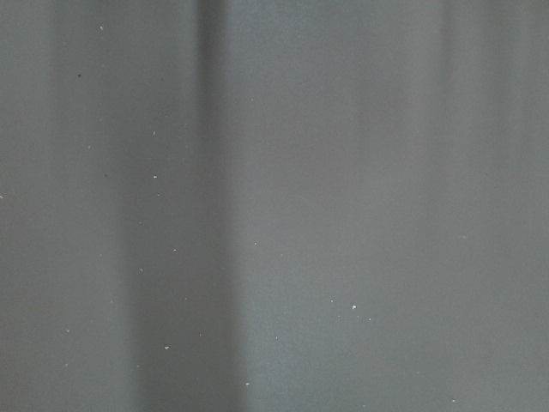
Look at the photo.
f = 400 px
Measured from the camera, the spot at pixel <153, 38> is 27.0 centimeters away.
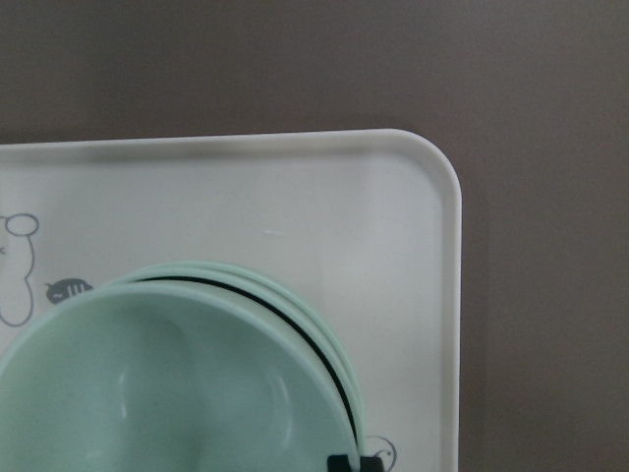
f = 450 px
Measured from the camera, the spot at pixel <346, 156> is 22.2 centimeters away.
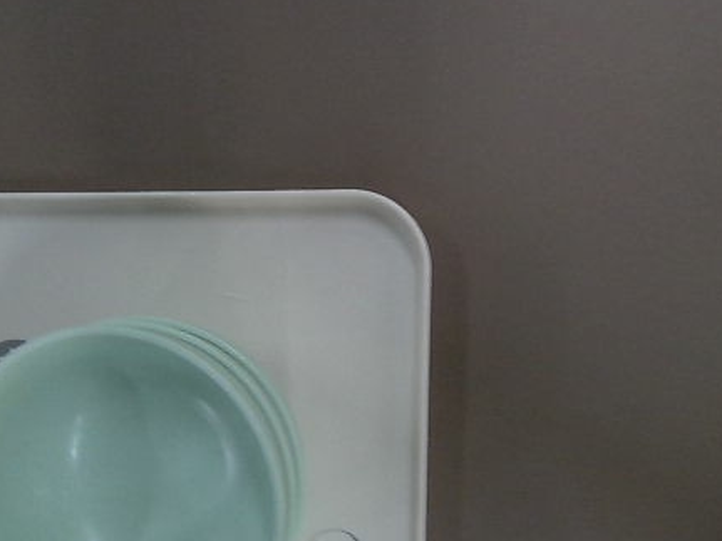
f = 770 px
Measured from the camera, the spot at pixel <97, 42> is 35.7 centimeters away.
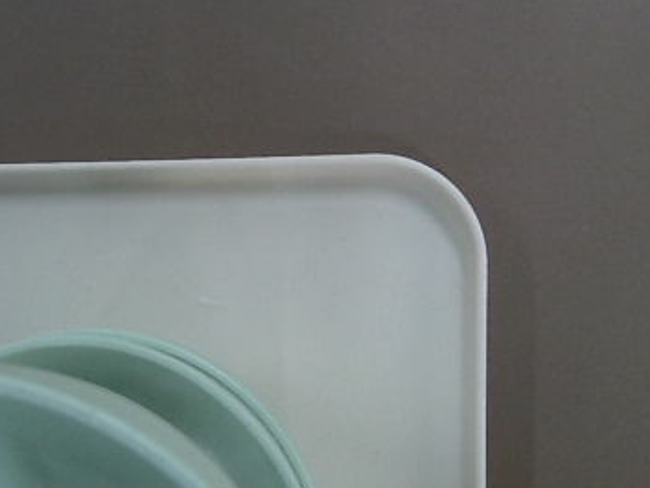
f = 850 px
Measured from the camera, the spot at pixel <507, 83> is 28.0 centimeters away.
